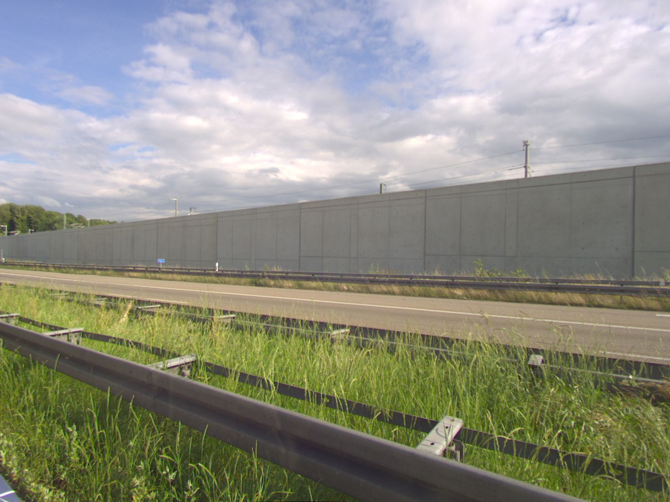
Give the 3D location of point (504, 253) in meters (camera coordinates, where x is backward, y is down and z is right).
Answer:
(-23.29, 0.12, 9.09)

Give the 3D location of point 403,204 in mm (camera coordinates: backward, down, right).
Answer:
(-26716, -2861, 4290)

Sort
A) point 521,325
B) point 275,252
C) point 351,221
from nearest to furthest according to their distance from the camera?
point 521,325 → point 351,221 → point 275,252

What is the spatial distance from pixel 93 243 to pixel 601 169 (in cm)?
5404

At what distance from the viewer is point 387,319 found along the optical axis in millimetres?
11306

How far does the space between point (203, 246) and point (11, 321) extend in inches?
1352

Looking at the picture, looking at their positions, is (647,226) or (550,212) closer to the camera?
(647,226)

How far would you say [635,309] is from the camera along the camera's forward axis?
14.6 metres

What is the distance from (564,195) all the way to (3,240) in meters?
90.1

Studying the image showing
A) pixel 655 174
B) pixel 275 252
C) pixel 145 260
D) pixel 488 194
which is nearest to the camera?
pixel 655 174

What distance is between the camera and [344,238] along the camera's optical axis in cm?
2926

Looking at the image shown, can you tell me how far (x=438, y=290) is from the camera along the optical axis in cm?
1896

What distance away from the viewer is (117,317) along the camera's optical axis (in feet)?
21.8

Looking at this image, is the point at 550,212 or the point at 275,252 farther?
the point at 275,252

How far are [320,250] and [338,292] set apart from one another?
9.29m

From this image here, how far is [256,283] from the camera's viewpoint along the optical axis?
25.6m

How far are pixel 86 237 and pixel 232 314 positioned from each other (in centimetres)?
5139

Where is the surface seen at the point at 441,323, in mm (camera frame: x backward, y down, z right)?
(-10704, 1760, 2645)

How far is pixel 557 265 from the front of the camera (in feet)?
71.7

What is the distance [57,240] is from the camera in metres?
58.7

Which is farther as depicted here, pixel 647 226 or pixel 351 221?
pixel 351 221

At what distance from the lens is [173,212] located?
7680 centimetres

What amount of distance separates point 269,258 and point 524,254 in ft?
60.9
